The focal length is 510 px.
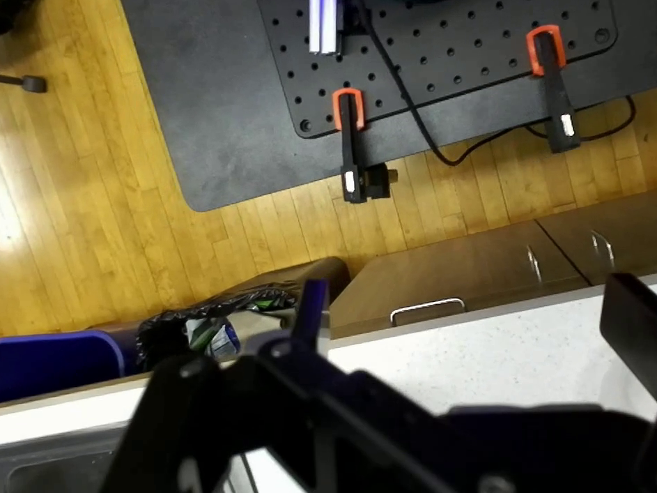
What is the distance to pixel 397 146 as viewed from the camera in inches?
20.77

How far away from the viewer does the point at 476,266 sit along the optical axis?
920mm

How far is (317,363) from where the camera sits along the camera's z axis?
11.1cm

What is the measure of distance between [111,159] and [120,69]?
27.9cm

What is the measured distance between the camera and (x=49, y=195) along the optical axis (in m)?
1.781

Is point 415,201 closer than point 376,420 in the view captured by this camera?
No

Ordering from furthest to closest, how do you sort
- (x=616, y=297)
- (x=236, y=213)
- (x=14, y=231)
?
(x=14, y=231)
(x=236, y=213)
(x=616, y=297)

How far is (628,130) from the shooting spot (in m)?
1.206

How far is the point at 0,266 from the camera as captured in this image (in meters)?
1.888

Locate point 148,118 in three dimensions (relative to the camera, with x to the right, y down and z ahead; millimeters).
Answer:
(-553, -394, 1626)

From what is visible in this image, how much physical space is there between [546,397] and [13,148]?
1849 millimetres

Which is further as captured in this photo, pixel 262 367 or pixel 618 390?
pixel 618 390

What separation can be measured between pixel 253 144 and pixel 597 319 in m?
0.419

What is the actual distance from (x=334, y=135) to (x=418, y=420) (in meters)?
0.482

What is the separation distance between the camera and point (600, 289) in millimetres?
529

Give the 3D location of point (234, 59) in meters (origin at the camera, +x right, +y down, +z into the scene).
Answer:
(-0.101, -0.203, 0.564)

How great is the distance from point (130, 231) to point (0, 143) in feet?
1.804

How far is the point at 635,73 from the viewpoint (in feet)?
1.496

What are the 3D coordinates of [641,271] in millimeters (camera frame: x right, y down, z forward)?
(398, 32, 622)

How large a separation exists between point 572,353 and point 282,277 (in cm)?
89.4

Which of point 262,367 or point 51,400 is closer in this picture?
point 262,367

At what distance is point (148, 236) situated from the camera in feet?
5.557

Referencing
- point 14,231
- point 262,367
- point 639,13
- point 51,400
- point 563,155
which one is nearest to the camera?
point 262,367
